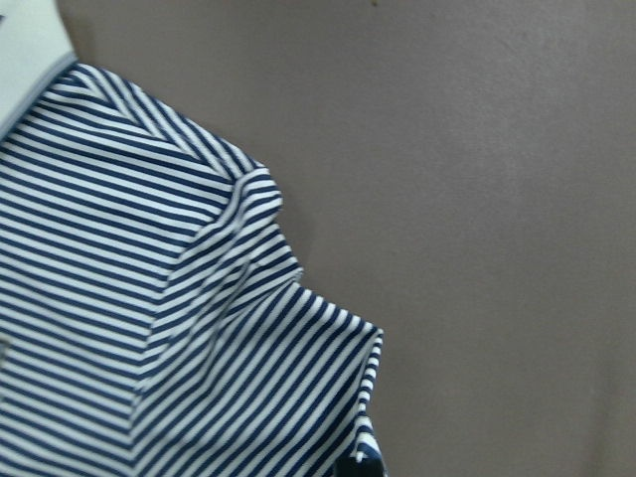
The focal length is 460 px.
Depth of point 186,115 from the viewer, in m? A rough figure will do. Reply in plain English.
The range from the camera to point 186,115 is 0.24 meters.
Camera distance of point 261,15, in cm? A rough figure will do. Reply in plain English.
From the lens, point 261,15 is about 24 centimeters away.
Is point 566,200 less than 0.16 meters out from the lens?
No
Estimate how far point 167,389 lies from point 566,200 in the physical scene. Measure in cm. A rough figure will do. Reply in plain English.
Measured point to point, point 566,200 and point 167,389 are 20 centimeters apart.
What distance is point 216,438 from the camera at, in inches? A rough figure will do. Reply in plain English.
From where the picture was taken, point 216,438 is about 8 inches away.
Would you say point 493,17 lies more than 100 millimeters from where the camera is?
Yes
